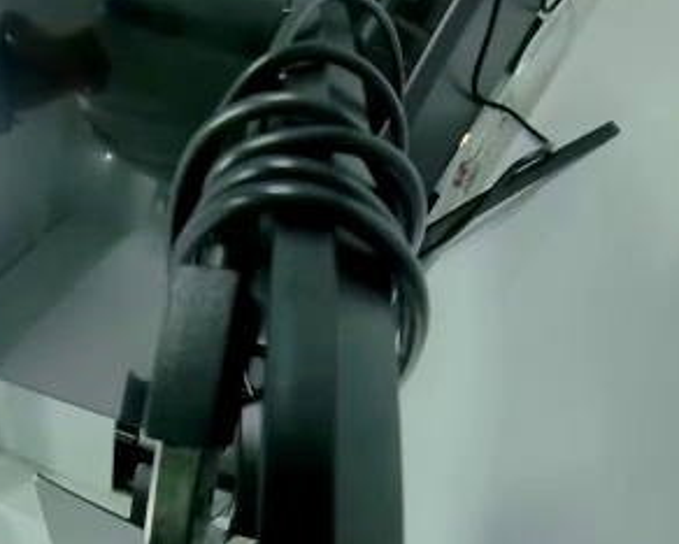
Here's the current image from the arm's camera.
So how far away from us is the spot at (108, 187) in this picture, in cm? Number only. 25.5
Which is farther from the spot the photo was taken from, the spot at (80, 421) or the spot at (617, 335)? spot at (80, 421)
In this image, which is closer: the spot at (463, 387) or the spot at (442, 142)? spot at (463, 387)
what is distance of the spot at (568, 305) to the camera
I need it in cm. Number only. 18.5
